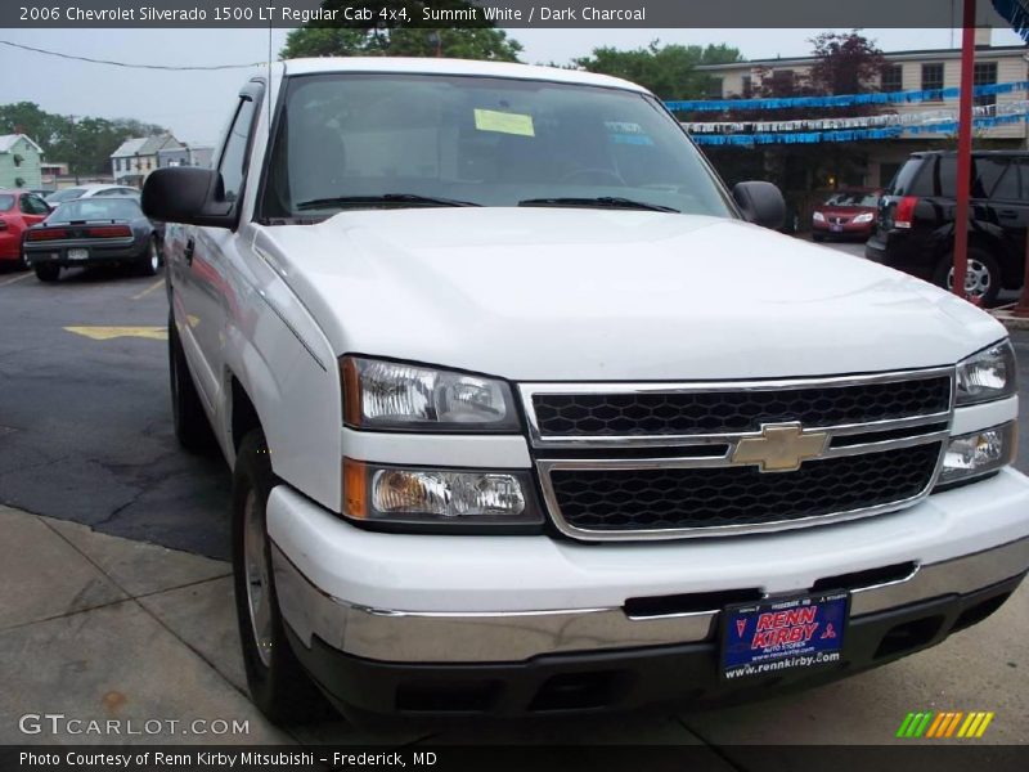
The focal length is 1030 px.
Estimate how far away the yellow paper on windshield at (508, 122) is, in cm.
369.3
